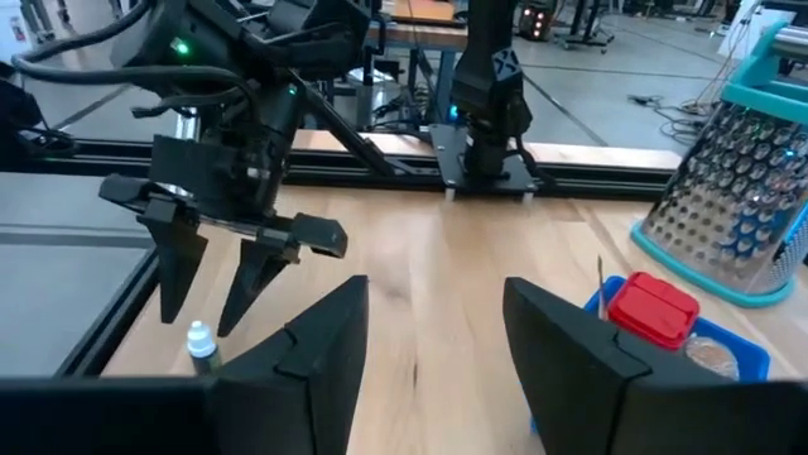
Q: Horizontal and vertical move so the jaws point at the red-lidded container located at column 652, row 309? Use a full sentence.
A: The planar move that aligns the end effector with the red-lidded container located at column 652, row 309 is 6.3 in right and 3.8 in down.
